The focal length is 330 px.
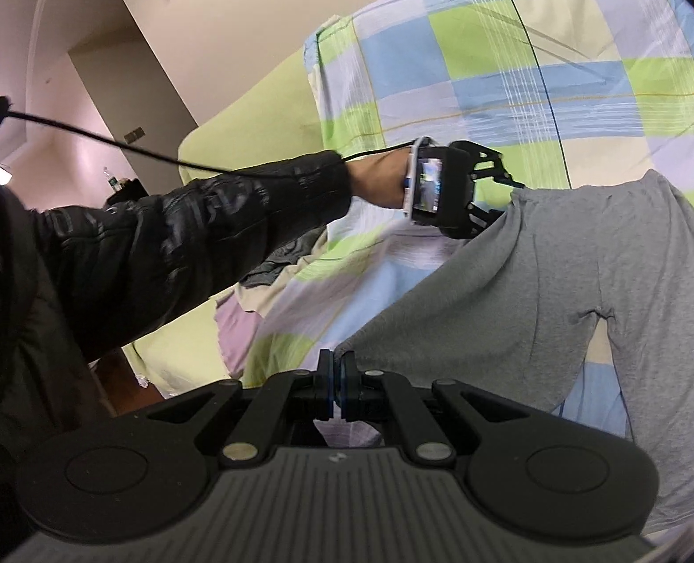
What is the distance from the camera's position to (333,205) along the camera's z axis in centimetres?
39.0

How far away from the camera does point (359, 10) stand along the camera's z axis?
0.56 meters

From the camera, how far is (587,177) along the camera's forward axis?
1.409ft

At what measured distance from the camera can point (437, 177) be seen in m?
0.30

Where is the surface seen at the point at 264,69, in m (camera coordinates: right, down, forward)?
(-0.300, -0.790, 1.032)

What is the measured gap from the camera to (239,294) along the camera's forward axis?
0.69m

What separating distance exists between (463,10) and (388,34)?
0.556 feet

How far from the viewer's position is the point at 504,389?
0.852 ft

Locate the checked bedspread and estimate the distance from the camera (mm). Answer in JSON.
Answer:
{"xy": [501, 81], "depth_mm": 489}

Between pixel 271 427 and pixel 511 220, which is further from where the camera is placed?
pixel 511 220

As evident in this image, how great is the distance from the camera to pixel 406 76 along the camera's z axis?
57.6cm

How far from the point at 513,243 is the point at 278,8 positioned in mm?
1104

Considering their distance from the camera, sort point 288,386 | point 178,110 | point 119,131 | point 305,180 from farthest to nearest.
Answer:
point 178,110 → point 119,131 → point 305,180 → point 288,386

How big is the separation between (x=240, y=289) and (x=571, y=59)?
817 millimetres

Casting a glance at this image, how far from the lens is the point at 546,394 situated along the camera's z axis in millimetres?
235

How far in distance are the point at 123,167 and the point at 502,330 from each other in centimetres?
259.9

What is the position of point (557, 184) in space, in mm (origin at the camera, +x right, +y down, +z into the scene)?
(356, -163, 464)

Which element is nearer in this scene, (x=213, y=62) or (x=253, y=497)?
(x=253, y=497)

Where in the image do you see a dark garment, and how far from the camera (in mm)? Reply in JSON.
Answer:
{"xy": [278, 268], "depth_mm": 699}

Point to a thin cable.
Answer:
(100, 137)
